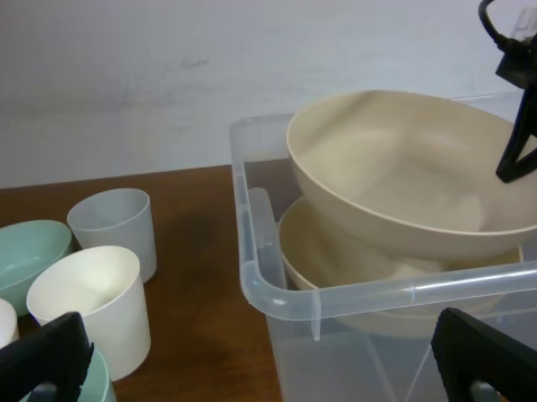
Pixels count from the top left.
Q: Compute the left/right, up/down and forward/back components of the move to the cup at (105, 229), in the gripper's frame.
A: Left 14.0 centimeters / down 9.0 centimeters / forward 20.4 centimeters.
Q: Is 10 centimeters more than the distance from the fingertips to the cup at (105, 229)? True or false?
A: False.
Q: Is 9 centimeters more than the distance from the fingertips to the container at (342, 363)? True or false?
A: False.
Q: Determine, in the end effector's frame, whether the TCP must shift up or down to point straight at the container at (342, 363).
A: Down.
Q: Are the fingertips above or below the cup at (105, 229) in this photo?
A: Below.
